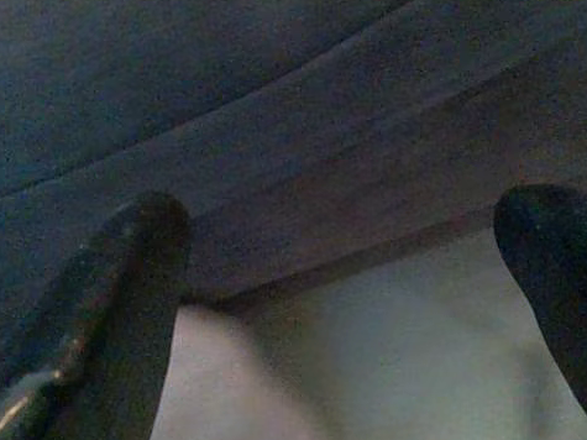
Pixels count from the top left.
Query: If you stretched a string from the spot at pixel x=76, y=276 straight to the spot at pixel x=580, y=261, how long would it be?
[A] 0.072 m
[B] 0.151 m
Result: [A]
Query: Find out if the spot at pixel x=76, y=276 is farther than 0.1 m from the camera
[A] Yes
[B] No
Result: [B]
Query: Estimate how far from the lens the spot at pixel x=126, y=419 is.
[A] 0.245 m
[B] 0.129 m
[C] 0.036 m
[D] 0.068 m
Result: [D]
